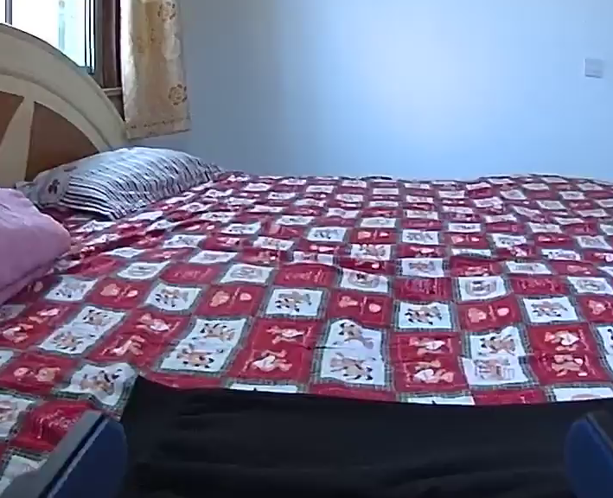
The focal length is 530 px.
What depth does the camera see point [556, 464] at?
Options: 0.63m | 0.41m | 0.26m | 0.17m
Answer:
0.41m
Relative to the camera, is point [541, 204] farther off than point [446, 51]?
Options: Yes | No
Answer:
No
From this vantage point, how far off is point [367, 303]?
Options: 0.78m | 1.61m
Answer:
0.78m
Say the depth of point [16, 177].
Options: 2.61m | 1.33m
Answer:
1.33m
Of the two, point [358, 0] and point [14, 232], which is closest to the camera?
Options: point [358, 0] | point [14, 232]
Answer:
point [14, 232]
